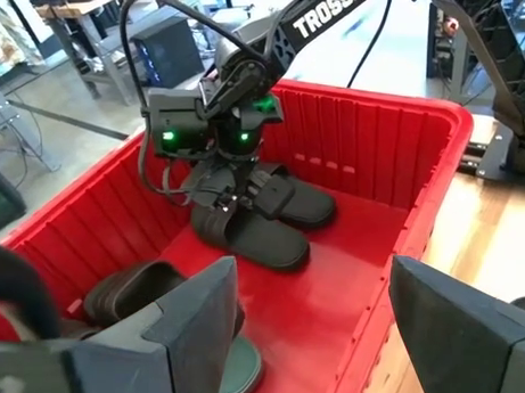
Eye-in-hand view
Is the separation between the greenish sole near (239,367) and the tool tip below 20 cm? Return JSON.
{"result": false}
